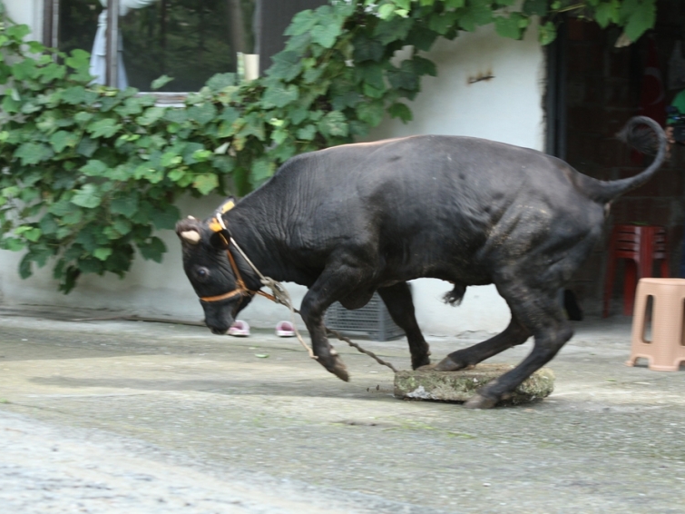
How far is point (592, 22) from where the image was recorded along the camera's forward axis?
18451mm

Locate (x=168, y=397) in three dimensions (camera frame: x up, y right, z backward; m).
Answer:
(-0.70, -0.87, -10.72)

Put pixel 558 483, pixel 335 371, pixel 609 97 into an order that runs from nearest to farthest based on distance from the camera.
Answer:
pixel 558 483 → pixel 335 371 → pixel 609 97

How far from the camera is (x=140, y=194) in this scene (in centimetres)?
1675

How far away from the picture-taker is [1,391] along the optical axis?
10.7 metres

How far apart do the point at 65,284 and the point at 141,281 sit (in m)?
0.64

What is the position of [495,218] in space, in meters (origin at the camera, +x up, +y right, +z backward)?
(0.19, 0.74, -10.28)

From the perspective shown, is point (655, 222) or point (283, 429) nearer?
point (283, 429)

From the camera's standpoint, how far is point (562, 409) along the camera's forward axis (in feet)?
34.8

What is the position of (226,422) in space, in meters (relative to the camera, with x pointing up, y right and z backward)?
(-0.73, -0.51, -9.45)

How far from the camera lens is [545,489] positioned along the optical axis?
7.56 meters

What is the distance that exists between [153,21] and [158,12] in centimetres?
10

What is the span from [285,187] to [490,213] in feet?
4.62

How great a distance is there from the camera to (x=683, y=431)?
961 centimetres

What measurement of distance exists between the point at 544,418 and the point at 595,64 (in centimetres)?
943

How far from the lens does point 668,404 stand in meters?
10.9

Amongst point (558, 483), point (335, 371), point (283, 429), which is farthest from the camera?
point (335, 371)

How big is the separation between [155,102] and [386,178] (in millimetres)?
6617

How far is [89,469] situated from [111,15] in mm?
10793

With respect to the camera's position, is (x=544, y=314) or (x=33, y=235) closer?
(x=544, y=314)

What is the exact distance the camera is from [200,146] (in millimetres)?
16185

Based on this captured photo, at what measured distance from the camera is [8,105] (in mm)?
17099

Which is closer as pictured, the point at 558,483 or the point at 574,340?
the point at 558,483
